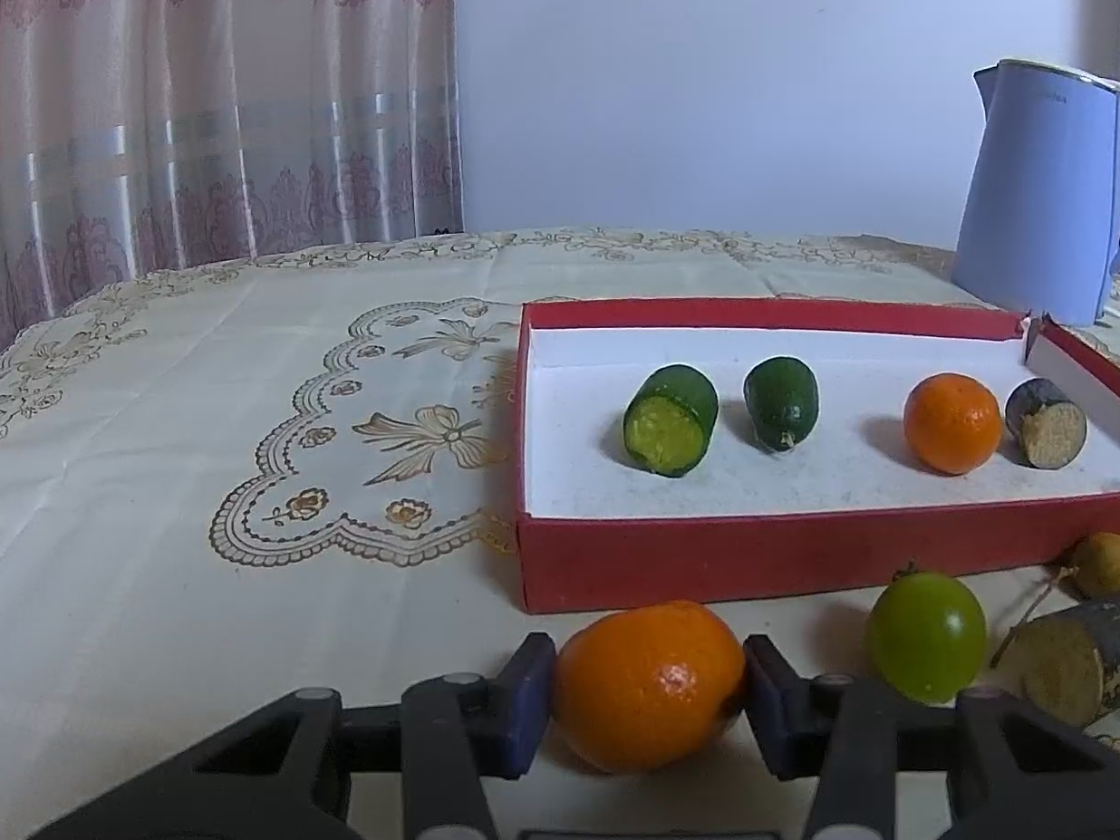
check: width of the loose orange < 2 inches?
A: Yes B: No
A
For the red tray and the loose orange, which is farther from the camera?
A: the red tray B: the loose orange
A
